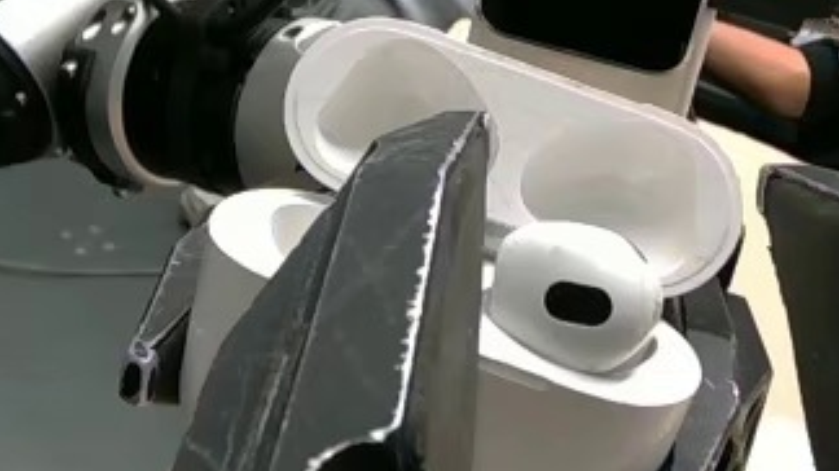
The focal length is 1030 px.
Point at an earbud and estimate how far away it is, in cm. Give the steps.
Pixel: (570, 296)
Edge pixels: (498, 254), (651, 330)
Span in pixels = √((651 - 498)² + (330 - 254)²) = 171 px
Actual span ≈ 2.0 cm
Depth = focal length × actual span / span in pixels = 1030 × 2.0 / 171 = 12.0 cm
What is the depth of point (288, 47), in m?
0.28
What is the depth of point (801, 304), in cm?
9.2
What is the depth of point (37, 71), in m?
0.29
